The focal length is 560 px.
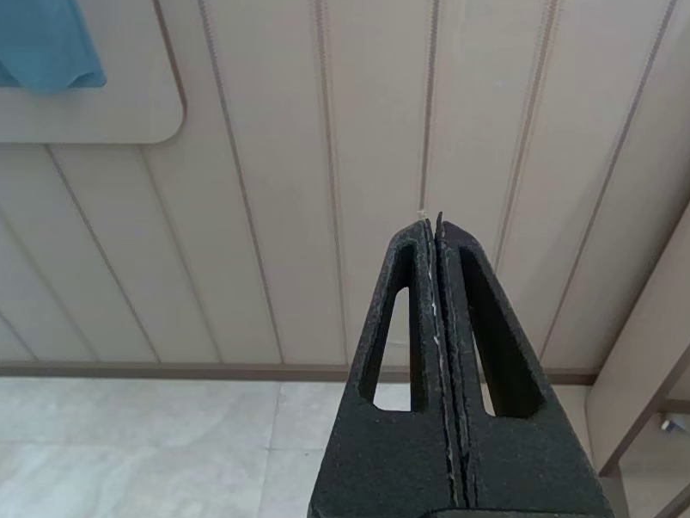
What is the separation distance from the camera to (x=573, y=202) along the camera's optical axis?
0.692 metres

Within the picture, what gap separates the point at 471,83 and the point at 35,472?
0.904 m

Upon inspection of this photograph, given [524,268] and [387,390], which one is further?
[387,390]

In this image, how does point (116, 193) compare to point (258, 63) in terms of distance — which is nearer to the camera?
point (258, 63)

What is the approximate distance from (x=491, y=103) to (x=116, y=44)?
39.2 centimetres

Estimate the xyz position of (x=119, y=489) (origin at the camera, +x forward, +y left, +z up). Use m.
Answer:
(0.900, 0.356, -0.364)

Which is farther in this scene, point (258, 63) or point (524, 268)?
point (524, 268)

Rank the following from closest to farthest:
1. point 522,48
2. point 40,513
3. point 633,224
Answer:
point 522,48
point 633,224
point 40,513

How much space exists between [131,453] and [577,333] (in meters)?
0.760

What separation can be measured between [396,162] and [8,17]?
1.336ft

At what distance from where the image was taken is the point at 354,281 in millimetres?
826

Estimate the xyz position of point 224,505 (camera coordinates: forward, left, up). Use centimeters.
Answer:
(87.0, 18.5, -38.1)

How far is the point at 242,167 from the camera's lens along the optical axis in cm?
68.5

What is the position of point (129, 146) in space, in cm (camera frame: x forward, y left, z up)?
(66.9, 25.2, 13.2)

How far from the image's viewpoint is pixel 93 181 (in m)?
0.712

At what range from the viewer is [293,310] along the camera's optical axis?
88.1cm

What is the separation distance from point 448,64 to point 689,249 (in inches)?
14.59

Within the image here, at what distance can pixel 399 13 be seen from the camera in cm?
53.9

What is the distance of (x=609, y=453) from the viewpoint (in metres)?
0.829

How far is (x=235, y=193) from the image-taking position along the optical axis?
0.715 m

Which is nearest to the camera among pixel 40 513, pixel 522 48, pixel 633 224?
pixel 522 48

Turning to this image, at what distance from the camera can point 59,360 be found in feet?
3.332

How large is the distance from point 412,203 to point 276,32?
266 mm
